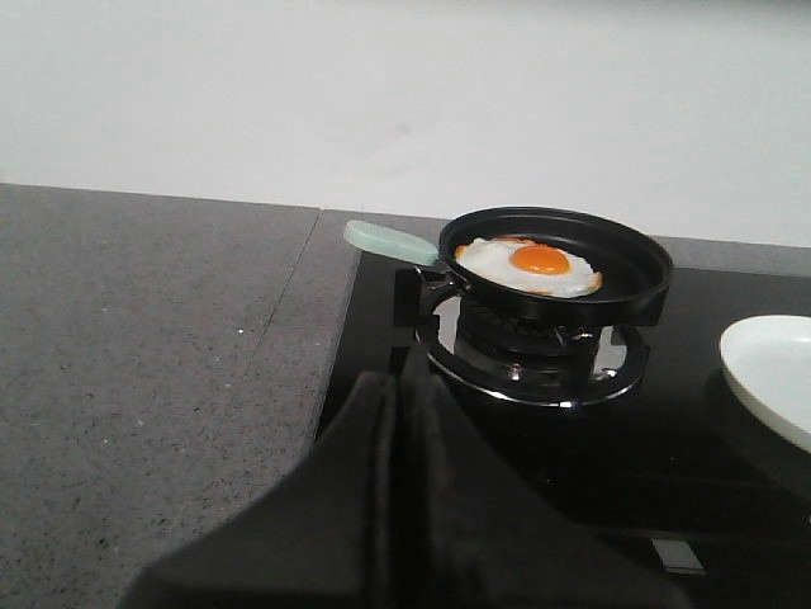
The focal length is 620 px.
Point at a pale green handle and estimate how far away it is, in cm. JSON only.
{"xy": [392, 240], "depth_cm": 38.9}
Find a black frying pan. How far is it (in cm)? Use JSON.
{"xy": [621, 268], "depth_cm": 48.7}
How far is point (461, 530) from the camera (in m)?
0.067
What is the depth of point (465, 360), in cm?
45.3
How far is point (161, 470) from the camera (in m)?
0.354
